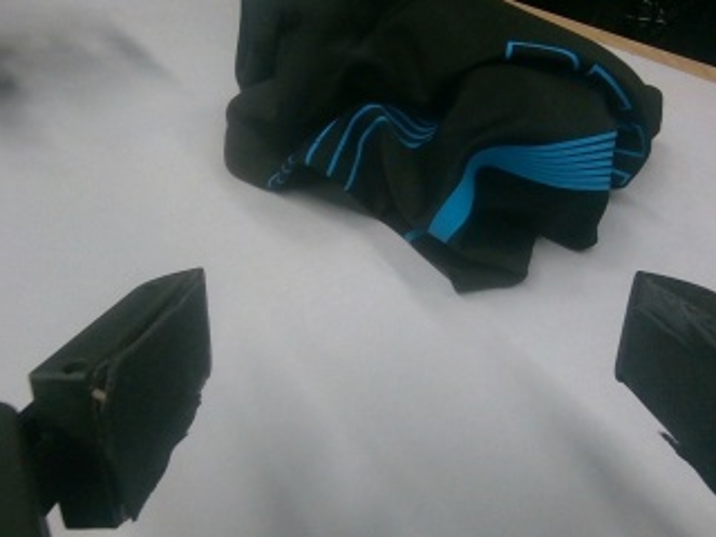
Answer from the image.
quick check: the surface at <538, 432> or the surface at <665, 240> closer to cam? The surface at <538, 432>, by the look of it.
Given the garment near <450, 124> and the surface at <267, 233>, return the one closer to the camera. It looks like the garment near <450, 124> is nearer.
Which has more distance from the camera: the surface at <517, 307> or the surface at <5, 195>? The surface at <5, 195> is more distant.
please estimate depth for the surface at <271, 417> Around 6.1 inches.
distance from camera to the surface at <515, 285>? Looks like 7.8 inches.
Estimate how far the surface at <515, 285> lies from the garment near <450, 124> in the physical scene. About 2.7 inches, straight-line.
